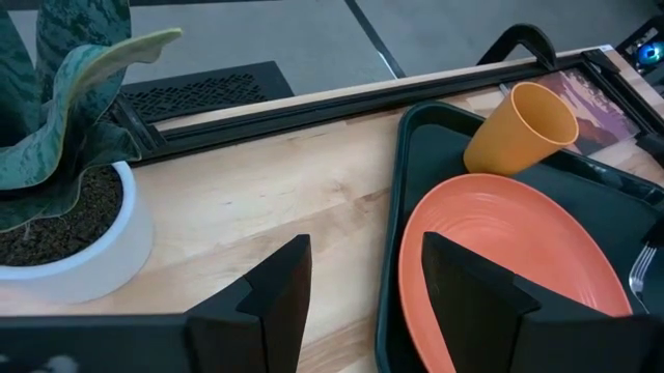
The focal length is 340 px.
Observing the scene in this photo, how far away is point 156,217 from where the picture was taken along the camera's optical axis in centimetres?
28.1

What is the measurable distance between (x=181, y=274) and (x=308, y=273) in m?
0.211

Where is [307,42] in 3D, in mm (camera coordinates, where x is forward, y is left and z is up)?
(1690, 139, 745)

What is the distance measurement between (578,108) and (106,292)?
2.213 ft

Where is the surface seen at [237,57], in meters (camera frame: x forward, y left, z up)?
(1.502, 0.440, 0.598)

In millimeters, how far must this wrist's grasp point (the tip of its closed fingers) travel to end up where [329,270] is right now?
201

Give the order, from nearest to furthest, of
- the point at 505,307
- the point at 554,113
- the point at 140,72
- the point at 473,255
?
the point at 505,307 < the point at 473,255 < the point at 554,113 < the point at 140,72

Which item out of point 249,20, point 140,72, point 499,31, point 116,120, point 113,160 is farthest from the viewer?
point 499,31

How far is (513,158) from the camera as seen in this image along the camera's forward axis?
350 mm

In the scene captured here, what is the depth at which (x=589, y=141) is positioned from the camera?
1.673 ft

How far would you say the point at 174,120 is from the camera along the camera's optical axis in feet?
1.040

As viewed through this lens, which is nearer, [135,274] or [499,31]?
[135,274]

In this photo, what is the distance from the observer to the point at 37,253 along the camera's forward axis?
0.601ft

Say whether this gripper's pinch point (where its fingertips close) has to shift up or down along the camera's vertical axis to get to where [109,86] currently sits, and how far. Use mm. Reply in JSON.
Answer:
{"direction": "up", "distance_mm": 66}

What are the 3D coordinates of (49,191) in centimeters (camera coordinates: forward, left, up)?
(15.1, 13.0, 0.0)

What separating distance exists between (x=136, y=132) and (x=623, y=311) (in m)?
0.484

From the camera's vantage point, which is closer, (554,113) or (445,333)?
(445,333)

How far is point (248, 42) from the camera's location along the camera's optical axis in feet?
5.151

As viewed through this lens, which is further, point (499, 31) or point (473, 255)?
point (499, 31)

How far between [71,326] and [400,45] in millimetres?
2096

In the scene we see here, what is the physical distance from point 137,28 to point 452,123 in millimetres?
1519

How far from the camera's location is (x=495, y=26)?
7.678 feet

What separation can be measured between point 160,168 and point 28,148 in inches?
8.19

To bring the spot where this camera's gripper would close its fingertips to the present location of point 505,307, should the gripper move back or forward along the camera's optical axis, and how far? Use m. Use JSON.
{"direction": "back", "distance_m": 0.047}

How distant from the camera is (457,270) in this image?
0.264 feet

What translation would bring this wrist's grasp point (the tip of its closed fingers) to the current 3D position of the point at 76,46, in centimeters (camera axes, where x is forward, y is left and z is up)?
(4.3, 12.9, 8.5)

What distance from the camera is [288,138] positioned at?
356mm
